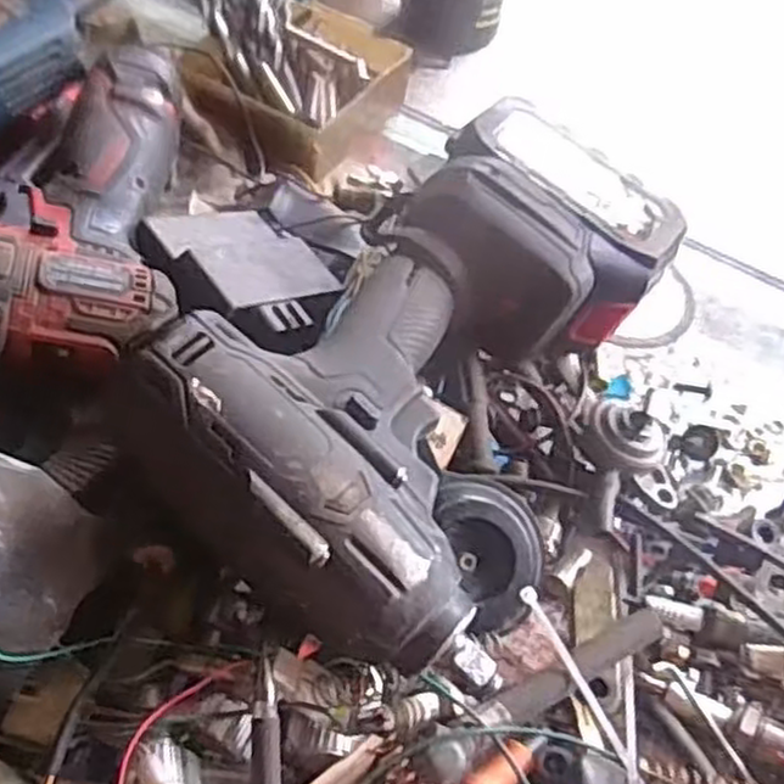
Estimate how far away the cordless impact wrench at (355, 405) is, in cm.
37.5
